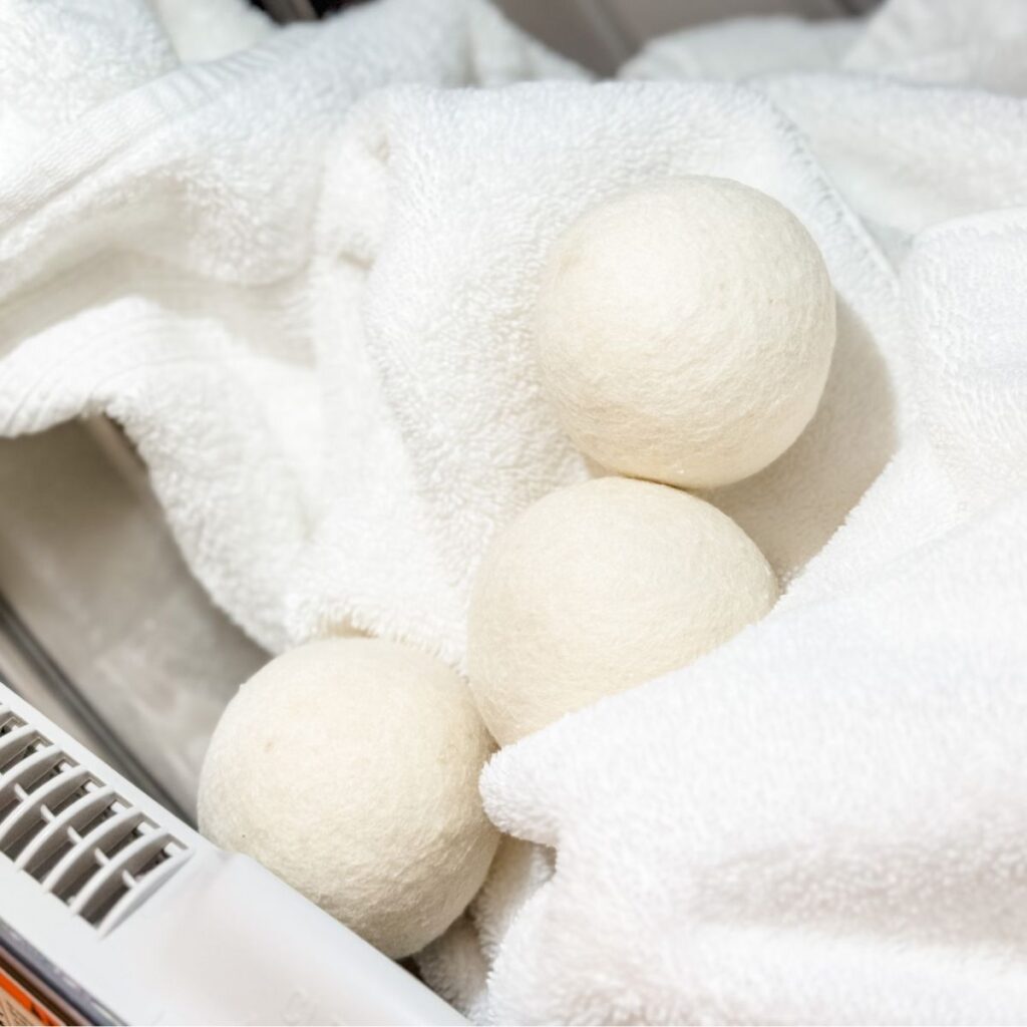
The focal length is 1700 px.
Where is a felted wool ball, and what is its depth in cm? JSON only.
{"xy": [355, 785], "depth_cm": 37.3}
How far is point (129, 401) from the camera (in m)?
0.46
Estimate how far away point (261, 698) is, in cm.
38.8
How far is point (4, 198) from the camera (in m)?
0.43
